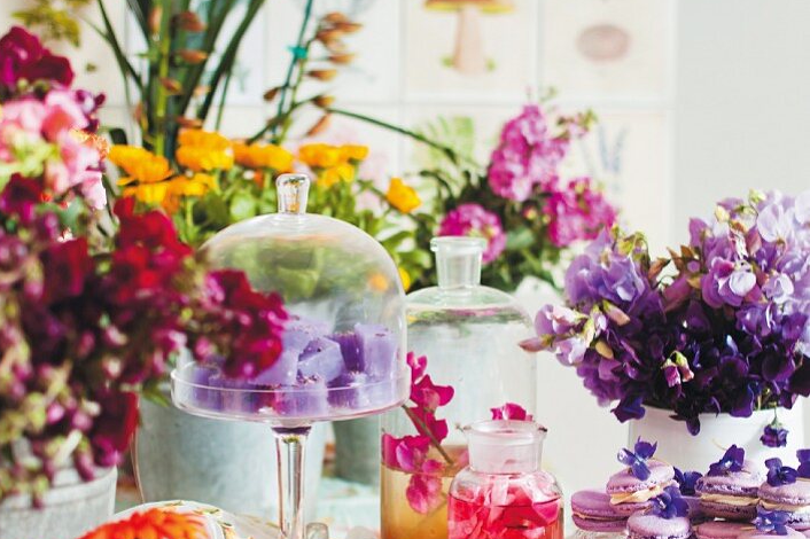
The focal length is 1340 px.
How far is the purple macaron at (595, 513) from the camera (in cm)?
110.2
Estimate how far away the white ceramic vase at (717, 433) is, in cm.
120.0
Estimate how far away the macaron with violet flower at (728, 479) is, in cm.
104.5
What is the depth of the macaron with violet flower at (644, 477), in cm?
106.7
